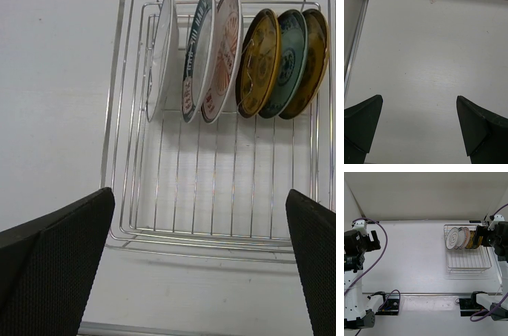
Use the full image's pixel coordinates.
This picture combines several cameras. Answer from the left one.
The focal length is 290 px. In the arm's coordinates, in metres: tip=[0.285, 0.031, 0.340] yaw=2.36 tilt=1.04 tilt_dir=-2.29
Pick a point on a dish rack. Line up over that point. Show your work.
Dish rack: at (211, 236)
Spot straight below the gripper: (227, 203)
Error right in the image ≈ -0.026 m
Error up in the image ≈ -0.052 m
Image right, in the arm's axes = (cos(yaw), sin(yaw)) = (cos(2.36), sin(2.36)) = (-0.710, 0.704)
Image up, in the arm's axes = (-sin(yaw), cos(yaw)) = (-0.704, -0.710)
Move = error right × image right + error up × image up = -0.026 × (-0.710, 0.704) + (-0.052) × (-0.704, -0.710) = (0.055, 0.019) m
Target = tip + move = (0.285, 0.031) + (0.055, 0.019) = (0.340, 0.050) m
Length of the move = √(0.055² + 0.019²) = 0.058 m
Lined up already (within 0.02 m)? 0.058 ≥ 0.02, so no
